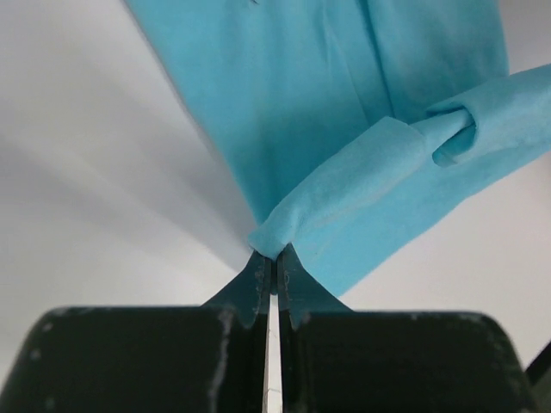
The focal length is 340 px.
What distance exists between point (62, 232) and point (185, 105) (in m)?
0.101

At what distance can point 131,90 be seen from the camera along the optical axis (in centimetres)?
18.3

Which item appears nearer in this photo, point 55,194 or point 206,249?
point 55,194

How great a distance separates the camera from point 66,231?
19.2cm

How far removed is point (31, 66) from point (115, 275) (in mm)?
121

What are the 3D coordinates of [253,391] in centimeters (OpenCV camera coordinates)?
(-0.4, 3.6, 6.3)

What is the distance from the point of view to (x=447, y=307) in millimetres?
307

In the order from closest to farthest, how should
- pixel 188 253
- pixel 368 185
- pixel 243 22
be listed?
pixel 368 185
pixel 243 22
pixel 188 253

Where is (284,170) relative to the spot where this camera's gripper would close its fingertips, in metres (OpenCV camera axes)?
(0.009, -0.037, 0.061)

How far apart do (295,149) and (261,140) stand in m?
0.023

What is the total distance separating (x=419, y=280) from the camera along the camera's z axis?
0.939ft

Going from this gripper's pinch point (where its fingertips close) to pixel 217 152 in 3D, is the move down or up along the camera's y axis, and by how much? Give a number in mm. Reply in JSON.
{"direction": "up", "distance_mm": 47}

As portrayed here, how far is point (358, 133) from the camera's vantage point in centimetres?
22.1

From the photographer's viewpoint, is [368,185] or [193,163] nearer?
[368,185]

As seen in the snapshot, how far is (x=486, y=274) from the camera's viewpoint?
12.29 inches

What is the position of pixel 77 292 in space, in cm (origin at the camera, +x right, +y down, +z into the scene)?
(-11.8, 5.5, 20.3)

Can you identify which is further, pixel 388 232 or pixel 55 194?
pixel 388 232

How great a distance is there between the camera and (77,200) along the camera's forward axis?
190mm

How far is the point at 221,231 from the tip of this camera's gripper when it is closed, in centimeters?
7.7

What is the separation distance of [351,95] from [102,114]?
0.149m

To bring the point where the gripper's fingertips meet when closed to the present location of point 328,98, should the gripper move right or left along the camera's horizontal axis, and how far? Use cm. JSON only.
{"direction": "right", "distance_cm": 3.7}

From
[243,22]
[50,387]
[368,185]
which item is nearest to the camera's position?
[50,387]

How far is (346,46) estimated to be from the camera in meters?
0.211

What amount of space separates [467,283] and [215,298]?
0.299 metres

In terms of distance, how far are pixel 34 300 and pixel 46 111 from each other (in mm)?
110

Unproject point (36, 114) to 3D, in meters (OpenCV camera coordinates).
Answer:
(-0.121, -0.044, 0.174)

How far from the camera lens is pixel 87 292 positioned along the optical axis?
0.205 metres
